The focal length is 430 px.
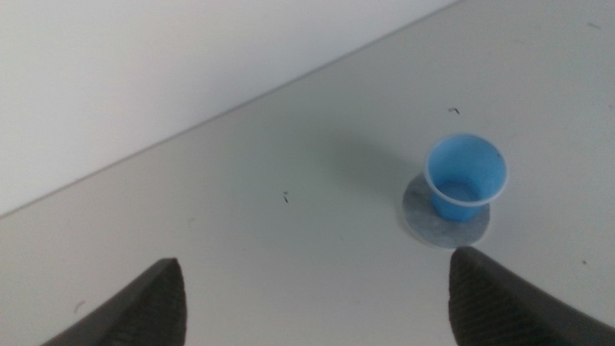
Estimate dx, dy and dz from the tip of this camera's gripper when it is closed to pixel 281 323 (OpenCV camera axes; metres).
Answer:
(-0.029, 0.114, 0.301)

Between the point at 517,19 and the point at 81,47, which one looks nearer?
the point at 81,47

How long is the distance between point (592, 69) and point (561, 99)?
2.52 inches

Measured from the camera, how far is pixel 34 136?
1.546ft

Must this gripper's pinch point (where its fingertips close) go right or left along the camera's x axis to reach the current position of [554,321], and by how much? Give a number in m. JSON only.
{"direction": "right", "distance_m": 0.041}

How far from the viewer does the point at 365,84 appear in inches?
22.45

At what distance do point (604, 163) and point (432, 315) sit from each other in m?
0.262

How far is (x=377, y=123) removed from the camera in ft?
1.777

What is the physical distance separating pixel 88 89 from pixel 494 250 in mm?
454

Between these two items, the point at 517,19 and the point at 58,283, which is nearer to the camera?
the point at 58,283

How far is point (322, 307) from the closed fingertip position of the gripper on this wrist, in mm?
318

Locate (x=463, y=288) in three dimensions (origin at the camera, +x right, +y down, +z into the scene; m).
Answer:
(0.039, 0.029, 0.109)

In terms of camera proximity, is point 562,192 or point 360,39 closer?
point 562,192

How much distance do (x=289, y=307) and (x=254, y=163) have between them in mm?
171

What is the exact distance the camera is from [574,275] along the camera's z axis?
421 mm

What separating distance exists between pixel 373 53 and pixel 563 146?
0.258 m

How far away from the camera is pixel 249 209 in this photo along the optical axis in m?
0.482

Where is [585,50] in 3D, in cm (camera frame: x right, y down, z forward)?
(35.6, -15.7, 55.8)

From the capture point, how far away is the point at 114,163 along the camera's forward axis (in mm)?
550

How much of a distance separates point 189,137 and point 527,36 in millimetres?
462

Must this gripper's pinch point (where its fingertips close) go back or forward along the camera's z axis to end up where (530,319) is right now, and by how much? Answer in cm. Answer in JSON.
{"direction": "back", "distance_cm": 3.9}

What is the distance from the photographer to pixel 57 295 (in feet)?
1.523

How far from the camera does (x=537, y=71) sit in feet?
1.814

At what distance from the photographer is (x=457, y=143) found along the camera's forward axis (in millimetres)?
427

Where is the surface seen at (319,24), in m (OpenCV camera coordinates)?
(0.015, -0.179, 0.524)
